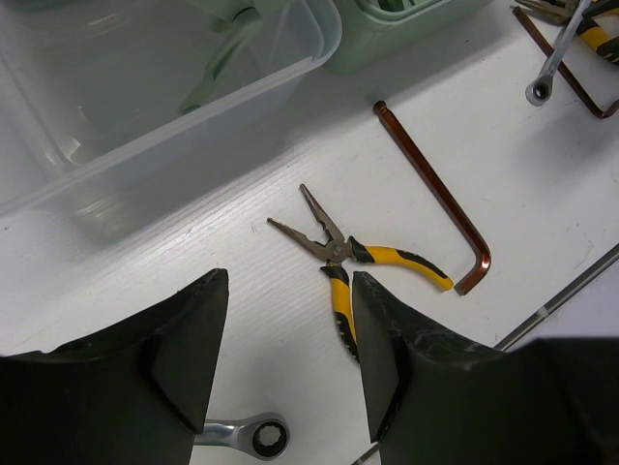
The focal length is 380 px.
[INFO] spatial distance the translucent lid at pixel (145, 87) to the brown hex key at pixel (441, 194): 10.0 inches
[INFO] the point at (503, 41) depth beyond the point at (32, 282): 3.8 inches
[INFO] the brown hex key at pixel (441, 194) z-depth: 12.9 inches
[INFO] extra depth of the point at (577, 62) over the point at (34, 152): 4.3 inches
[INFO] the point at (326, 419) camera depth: 11.9 inches
